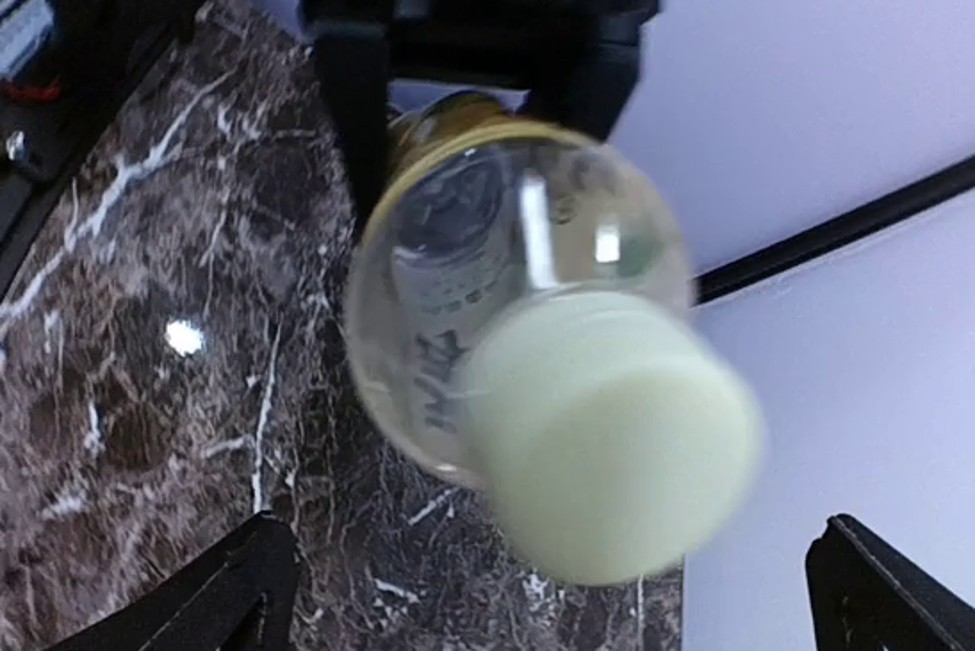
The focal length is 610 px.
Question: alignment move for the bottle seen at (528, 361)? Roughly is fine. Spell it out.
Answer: left three millimetres and up fifty-three millimetres

